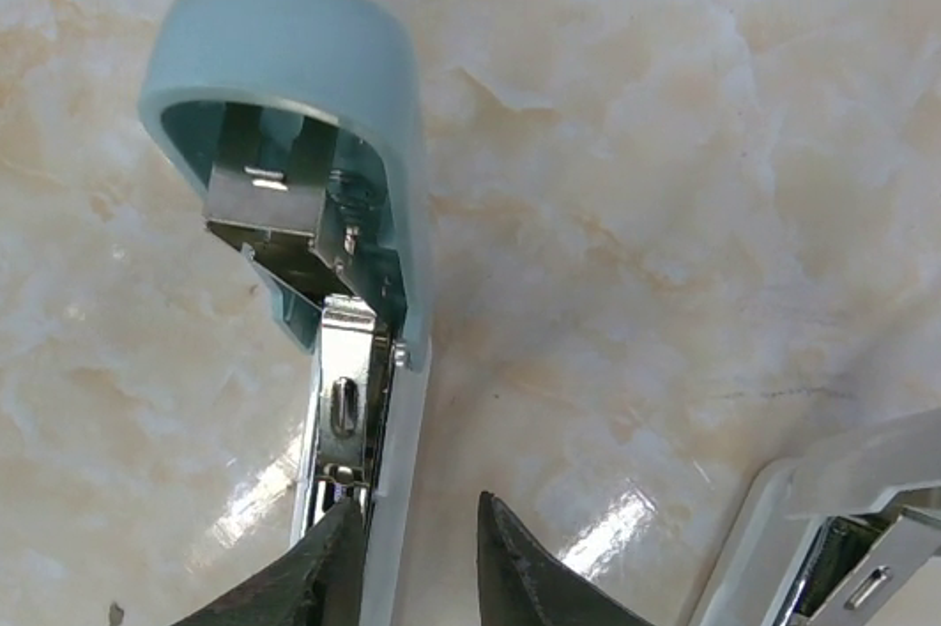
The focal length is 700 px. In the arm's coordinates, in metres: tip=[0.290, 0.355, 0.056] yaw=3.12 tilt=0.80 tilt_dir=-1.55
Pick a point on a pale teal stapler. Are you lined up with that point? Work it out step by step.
Pale teal stapler: at (280, 98)
Where the gripper would land if it went straight down: (429, 481)
Gap right in the image ≈ -0.009 m
Gap up in the image ≈ 0.057 m
Image right, in the arm's axes = (cos(yaw), sin(yaw)) = (cos(3.12), sin(3.12)) = (-1.000, 0.022)
Image up, in the arm's axes = (-sin(yaw), cos(yaw)) = (-0.022, -1.000)
Move = gap right * image right + gap up * image up = -0.009 * (-1.000, 0.022) + 0.057 * (-0.022, -1.000) = (0.008, -0.057) m
Target = tip + move = (0.290, 0.355) + (0.008, -0.057) = (0.298, 0.298) m
Length of the move = sqrt(0.008^2 + (-0.057)^2) = 0.058 m
Lined up (within 0.02 m)? 0.058 >= 0.02, so no
